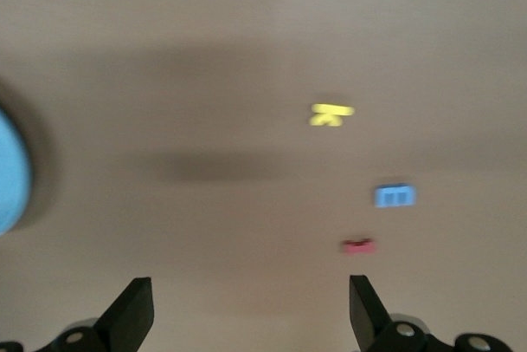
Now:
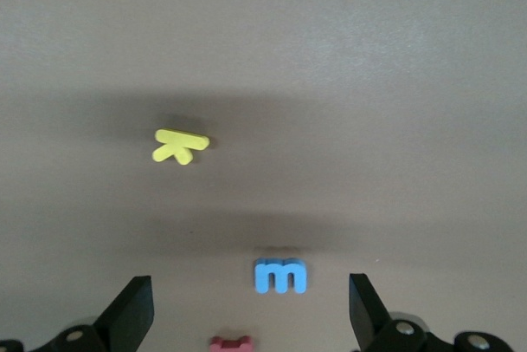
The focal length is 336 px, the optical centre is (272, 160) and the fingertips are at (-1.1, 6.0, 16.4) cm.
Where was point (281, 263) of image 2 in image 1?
[394, 186]
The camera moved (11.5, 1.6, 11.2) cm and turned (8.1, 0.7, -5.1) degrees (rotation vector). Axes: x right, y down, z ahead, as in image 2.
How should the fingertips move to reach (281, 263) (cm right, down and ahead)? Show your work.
Same point in image 1: (394, 186)
Lens distortion: small
Corrected for the turn = (394, 186) rotated by (-8.1, -0.7, 5.1) degrees = (387, 245)
Parallax in x = 387 - 281 = 106 px
Pixels from centre = 387 - 272 = 115 px
Depth = (focal length × move right - pixels from centre × move ahead) / parallax = (336 × 11.5 - 115 × 11.2) / 106 = (3864 - 1288) / 106 = 2576 / 106 = 24.3 cm
Right of the camera = (x - centre x) × depth / focal length = (281 - 272) × 24.3 / 336 = 0.7 cm
Down from the camera = (y - centre y) × depth / focal length = (263 - 160) × 24.3 / 336 = 7.4 cm
Offset = (right, down, depth) - fingertips = (0.7, 7.4, 24.3) - (-1.1, 6.0, 16.4) = (1.8, 1.4, 7.9) cm
Would closing now pinch that exact spot? no
